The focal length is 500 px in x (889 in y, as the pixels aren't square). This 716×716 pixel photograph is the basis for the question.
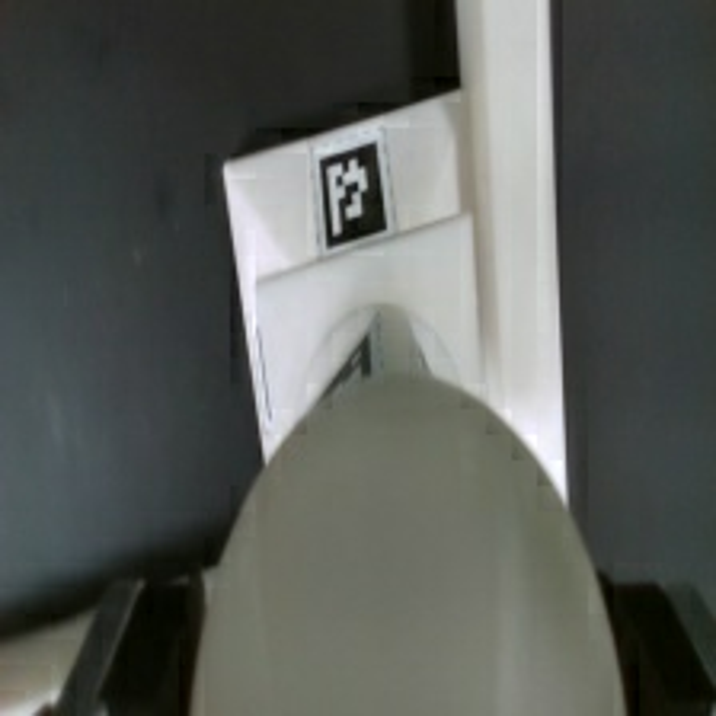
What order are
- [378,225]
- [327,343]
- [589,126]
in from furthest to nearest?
1. [589,126]
2. [378,225]
3. [327,343]

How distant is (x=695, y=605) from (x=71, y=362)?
0.193m

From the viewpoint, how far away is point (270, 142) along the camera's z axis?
0.180m

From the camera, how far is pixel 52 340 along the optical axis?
0.606 ft

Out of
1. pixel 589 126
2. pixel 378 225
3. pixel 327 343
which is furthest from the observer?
pixel 589 126

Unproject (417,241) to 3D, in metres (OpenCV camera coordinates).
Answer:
(0.014, -0.016, 0.127)

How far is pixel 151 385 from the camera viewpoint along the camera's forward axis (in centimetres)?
19.0

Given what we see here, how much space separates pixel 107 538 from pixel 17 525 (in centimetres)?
3.3

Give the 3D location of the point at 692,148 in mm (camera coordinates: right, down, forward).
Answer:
(125, -44, 192)

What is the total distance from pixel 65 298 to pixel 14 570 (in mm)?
66

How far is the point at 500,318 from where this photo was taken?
0.548ft

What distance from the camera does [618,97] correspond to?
0.615 feet

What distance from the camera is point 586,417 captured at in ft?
0.673

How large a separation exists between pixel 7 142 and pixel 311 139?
10.4cm

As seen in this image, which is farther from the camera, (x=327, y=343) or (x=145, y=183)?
(x=145, y=183)

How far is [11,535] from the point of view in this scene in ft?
0.637

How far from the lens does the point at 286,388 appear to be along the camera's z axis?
0.130 m

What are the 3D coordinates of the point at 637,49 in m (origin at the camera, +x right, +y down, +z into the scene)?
(0.100, -0.062, 0.185)

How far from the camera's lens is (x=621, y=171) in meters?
0.192

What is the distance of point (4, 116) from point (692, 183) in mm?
250

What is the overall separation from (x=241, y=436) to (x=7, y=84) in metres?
0.104

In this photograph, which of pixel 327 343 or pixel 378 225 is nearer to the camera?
pixel 327 343

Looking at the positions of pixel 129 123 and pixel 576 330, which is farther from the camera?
pixel 576 330
